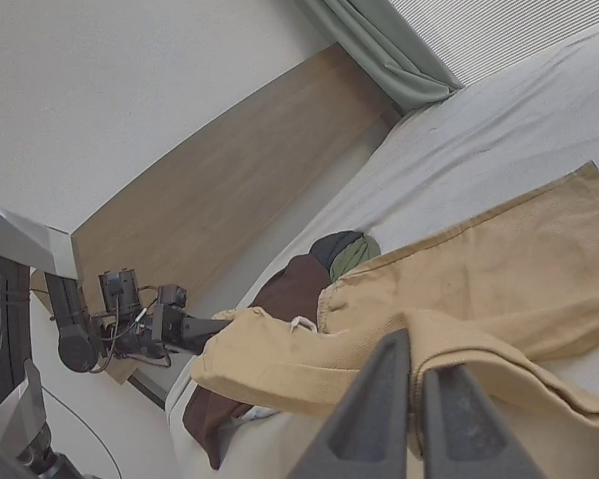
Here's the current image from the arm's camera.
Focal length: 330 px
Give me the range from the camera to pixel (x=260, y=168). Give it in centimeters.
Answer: About 116.5 cm
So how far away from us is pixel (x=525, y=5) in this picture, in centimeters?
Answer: About 73.8 cm
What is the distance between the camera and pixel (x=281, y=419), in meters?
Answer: About 0.489 m
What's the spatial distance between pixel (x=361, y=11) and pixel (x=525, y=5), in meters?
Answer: About 0.650 m
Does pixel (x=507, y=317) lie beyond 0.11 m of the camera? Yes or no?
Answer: Yes
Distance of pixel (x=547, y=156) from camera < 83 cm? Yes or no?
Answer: Yes
